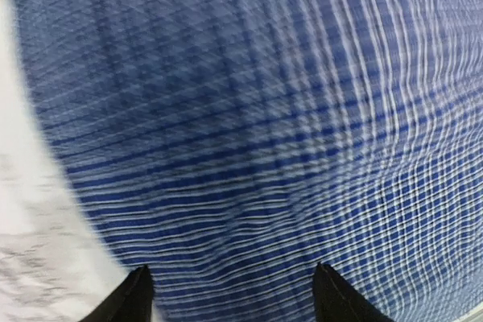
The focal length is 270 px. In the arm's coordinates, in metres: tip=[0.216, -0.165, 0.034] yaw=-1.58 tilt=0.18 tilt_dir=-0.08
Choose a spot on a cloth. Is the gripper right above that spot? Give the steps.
Cloth: pixel (258, 109)
Where the gripper would land: (232, 247)
Error right in the picture ≈ 0.010 m
Error up in the picture ≈ 0.061 m
Picture right, in the arm's axes = (cos(yaw), sin(yaw)) = (cos(-1.58), sin(-1.58)) = (-0.009, -1.000)
Picture up, in the arm's axes = (-sin(yaw), cos(yaw)) = (1.000, -0.009)
Move = error right × picture right + error up × picture up = 0.010 × (-0.009, -1.000) + 0.061 × (1.000, -0.009) = (0.061, -0.011) m
Target = tip + move = (0.216, -0.165) + (0.061, -0.011) = (0.277, -0.176) m
Length of the move = √(0.061² + (-0.011)²) = 0.062 m
Lined up (within 0.02 m)? 0.062 ≥ 0.02, so no
